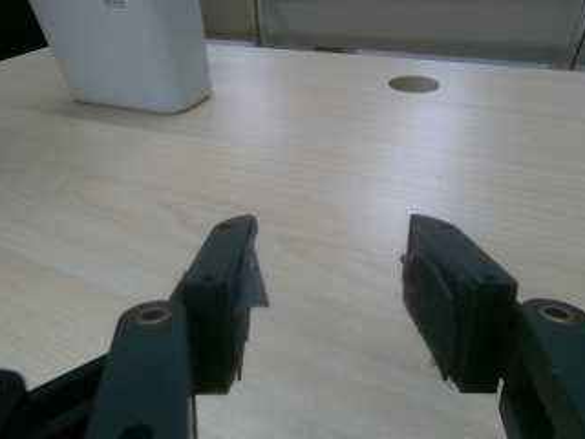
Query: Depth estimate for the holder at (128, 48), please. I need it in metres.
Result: I'd say 0.329 metres.
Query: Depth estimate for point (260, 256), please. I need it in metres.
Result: Estimated at 0.207 metres.
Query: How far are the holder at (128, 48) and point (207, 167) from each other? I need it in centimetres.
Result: About 13.7 centimetres apart.
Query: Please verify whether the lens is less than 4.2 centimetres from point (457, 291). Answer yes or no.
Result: no
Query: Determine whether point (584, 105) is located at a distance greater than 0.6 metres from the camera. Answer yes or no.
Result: no
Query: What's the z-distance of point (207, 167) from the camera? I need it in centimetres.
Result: Approximately 28.4 centimetres.
